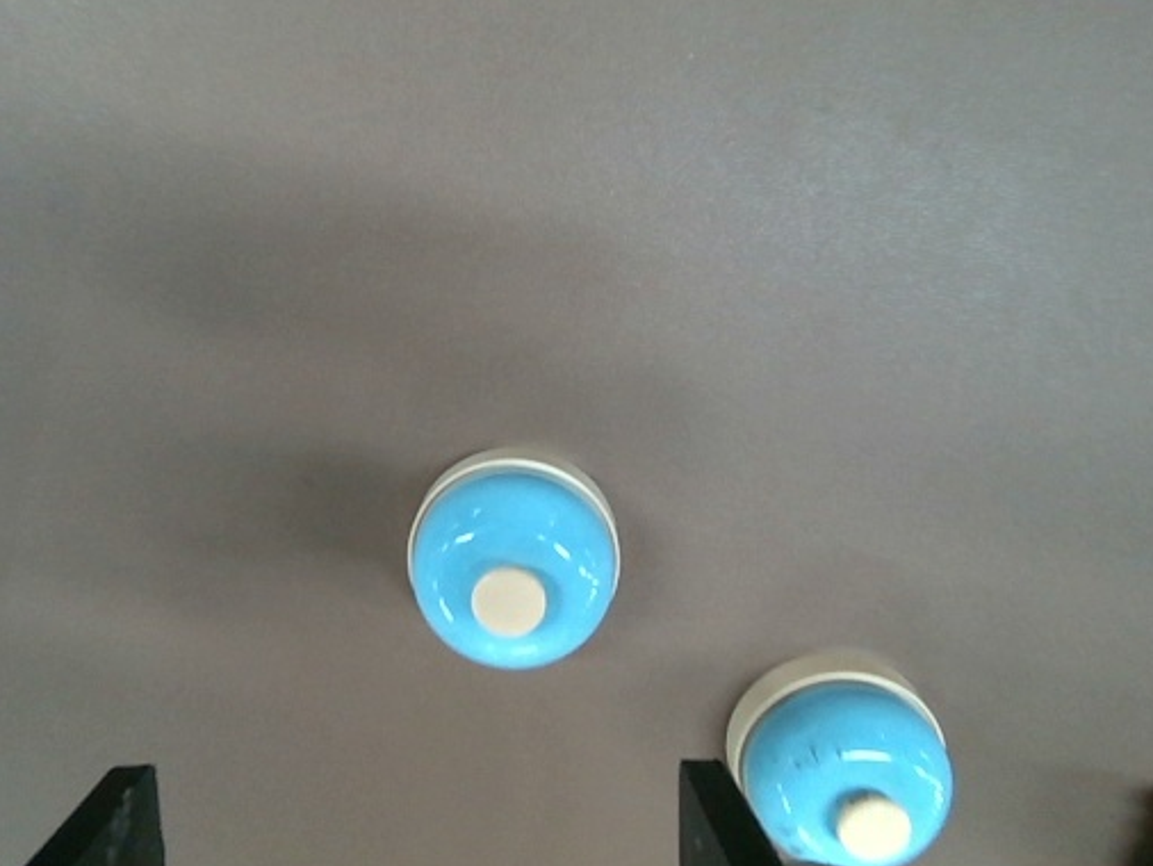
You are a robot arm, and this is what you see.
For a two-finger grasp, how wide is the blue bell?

5.9cm

